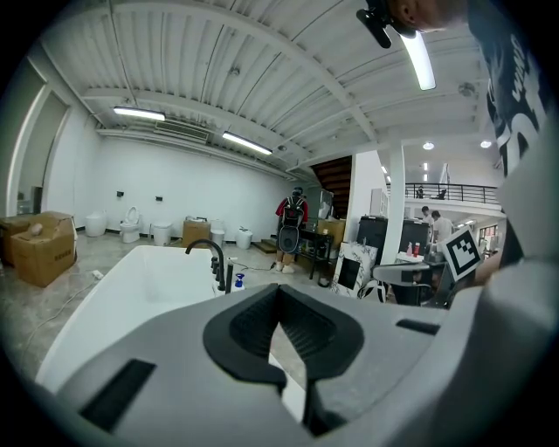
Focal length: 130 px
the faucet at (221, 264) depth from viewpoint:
0.65 m
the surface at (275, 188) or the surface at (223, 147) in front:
the surface at (223, 147)
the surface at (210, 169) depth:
3.38 m
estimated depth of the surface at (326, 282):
2.06 m
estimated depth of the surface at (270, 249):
3.74 m
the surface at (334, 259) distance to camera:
2.64 m
